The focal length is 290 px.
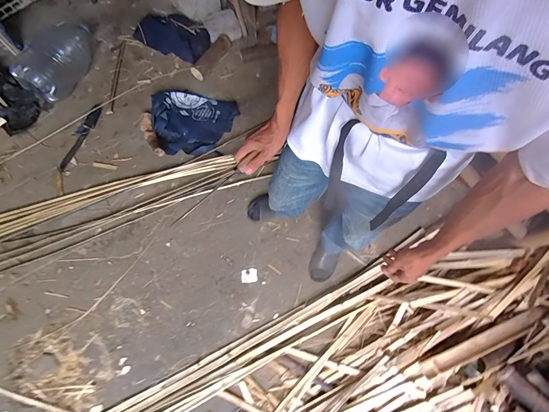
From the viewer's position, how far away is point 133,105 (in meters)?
1.612

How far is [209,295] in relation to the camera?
1.260 meters

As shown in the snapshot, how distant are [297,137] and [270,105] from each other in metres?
1.106

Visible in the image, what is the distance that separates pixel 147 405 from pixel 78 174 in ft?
3.570

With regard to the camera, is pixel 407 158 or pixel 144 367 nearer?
pixel 407 158

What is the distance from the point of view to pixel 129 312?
1.237 metres

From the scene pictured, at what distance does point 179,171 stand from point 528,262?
158.0 cm

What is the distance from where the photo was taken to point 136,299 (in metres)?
1.255

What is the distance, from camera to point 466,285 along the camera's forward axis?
1.172 meters

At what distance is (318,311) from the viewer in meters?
1.214

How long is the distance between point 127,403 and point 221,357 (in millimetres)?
386

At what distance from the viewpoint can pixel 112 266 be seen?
1.307m

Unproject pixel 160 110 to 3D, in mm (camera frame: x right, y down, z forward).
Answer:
(-579, -486, 1515)

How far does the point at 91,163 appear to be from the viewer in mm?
1483

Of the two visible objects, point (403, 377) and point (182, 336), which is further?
point (182, 336)

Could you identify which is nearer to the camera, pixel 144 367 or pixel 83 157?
pixel 144 367

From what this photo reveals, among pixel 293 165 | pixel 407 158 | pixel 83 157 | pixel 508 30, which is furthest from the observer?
pixel 83 157

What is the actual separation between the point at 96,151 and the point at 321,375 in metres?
1.495

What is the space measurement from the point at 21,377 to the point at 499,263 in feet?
6.554

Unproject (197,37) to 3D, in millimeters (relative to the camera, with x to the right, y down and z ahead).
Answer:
(-426, -933, 1659)

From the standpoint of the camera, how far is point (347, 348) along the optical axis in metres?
1.182

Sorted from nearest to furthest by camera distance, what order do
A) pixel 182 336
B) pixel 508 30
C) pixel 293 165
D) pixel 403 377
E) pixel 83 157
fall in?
1. pixel 508 30
2. pixel 293 165
3. pixel 403 377
4. pixel 182 336
5. pixel 83 157

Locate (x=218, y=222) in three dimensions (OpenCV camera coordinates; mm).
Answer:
(-264, 79, 1387)
